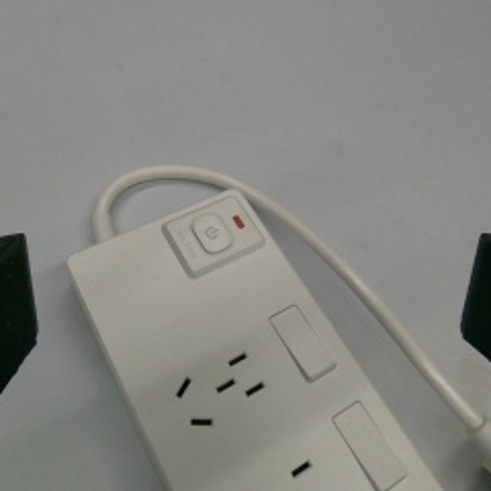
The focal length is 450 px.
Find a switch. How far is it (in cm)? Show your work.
Position in the image: (307, 350)
Edges: (282, 312), (323, 373)
Apparent size = √((323 − 282)² + (373 − 312)²) = 73 px
Physical size ≈ 2.8 cm
Depth = focal length × physical size / apparent size = 450 × 2.8 / 73 = 17.3 cm
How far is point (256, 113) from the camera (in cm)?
26.7
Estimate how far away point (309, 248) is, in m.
0.228
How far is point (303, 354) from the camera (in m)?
0.173
